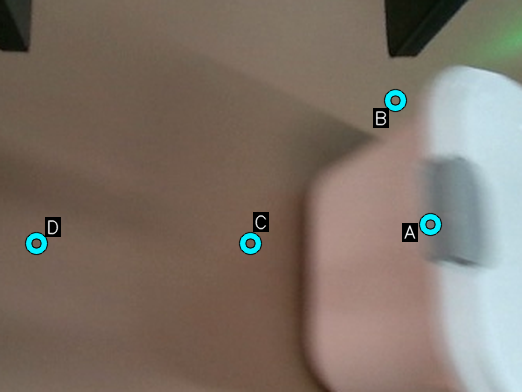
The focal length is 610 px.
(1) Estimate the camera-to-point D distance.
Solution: 0.354 m
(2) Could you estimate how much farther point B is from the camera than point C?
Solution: 0.177 m
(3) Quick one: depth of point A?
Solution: 0.371 m
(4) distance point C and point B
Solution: 0.259 m
